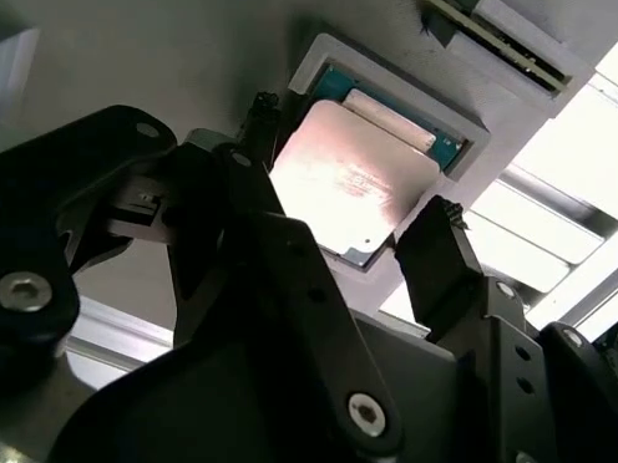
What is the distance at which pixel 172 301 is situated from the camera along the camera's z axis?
19.5 centimetres

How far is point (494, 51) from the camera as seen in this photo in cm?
11.5

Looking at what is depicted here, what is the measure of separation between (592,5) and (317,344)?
0.399ft

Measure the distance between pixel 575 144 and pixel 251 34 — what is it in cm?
10.9

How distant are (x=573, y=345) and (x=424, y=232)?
5.1 cm

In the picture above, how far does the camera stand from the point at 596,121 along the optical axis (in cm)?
15.4

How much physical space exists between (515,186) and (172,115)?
116 millimetres

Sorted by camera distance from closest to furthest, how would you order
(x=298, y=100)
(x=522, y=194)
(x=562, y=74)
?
(x=562, y=74)
(x=298, y=100)
(x=522, y=194)

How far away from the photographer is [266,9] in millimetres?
131

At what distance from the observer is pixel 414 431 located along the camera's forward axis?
0.071 m

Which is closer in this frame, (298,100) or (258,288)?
(258,288)

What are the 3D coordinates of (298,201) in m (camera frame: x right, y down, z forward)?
(-0.003, -0.009, 0.149)

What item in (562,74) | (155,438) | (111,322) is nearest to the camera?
(155,438)

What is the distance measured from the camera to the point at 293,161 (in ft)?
0.463

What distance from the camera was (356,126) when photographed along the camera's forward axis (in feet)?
0.442

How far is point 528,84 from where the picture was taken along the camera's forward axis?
0.118 metres

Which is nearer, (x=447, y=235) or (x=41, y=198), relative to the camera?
(x=41, y=198)

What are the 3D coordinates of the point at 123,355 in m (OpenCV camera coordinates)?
(-0.083, 0.055, 0.224)

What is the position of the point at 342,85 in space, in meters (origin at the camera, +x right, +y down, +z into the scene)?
(0.009, -0.039, 0.131)

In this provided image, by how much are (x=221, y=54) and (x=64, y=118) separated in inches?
2.14

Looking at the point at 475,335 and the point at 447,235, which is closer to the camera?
the point at 475,335

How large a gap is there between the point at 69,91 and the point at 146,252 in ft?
0.203

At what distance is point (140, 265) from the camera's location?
7.26 inches
